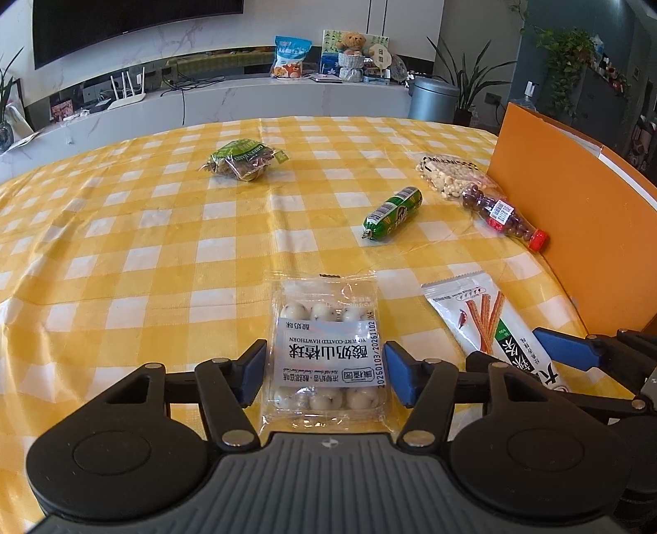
| the surface at (79, 199) distance from viewpoint | 275 mm |
| the surface at (388, 29) vs the surface at (292, 487) nearer | The surface at (292, 487) |
| estimated depth of the surface at (269, 219) | 260 mm |
| the surface at (226, 307) depth value | 188 mm |
| distance from camera to the surface at (180, 89) | 1221 mm |
| the surface at (349, 415) depth | 126 mm |
